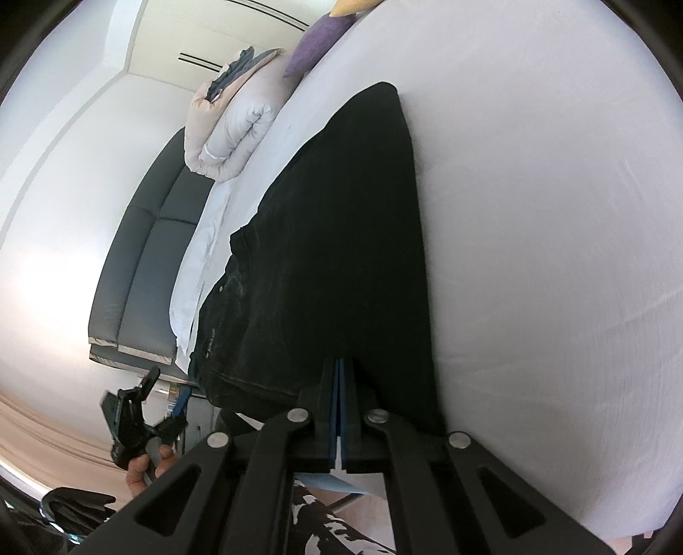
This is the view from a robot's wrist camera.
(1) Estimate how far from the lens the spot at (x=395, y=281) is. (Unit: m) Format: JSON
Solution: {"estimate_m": 0.109}
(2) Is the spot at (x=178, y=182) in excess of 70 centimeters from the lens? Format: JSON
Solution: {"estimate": true}
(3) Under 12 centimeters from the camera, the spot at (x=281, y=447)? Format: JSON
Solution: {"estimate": true}
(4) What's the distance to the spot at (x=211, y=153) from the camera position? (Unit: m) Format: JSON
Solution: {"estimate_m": 1.082}
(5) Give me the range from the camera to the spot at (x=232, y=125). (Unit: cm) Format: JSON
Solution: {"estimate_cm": 91.7}
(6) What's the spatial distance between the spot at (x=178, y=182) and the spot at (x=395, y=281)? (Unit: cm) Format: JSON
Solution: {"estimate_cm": 210.8}
